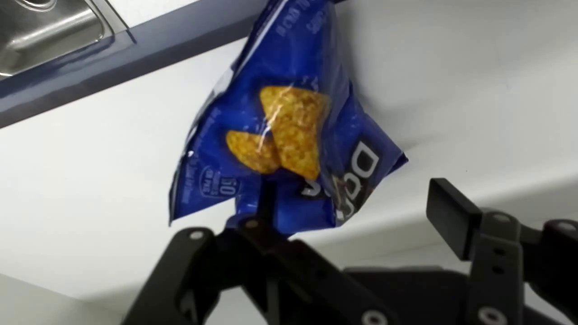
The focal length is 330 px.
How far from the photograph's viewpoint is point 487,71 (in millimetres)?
200

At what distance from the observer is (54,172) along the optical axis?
0.23m

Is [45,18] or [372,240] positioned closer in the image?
[372,240]

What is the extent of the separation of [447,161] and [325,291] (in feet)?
0.73

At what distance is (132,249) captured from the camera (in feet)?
1.07

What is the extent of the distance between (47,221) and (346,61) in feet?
0.89

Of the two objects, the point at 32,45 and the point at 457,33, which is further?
the point at 32,45

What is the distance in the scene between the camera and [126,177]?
0.24 meters

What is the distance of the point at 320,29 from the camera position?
0.13 meters

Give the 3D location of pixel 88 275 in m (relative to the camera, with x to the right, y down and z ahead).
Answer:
(-0.223, 0.128, 0.361)

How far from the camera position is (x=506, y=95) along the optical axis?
21.6 centimetres

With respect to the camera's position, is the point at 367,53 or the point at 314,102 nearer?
the point at 314,102

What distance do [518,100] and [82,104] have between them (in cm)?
27.4

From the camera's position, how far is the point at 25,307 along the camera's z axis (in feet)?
1.15

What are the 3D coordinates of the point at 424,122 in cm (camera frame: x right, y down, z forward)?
(9.2, -2.5, 22.8)

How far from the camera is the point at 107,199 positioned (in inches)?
10.20

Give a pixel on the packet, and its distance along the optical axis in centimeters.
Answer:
(289, 118), 13.4 centimeters

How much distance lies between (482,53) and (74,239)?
353mm
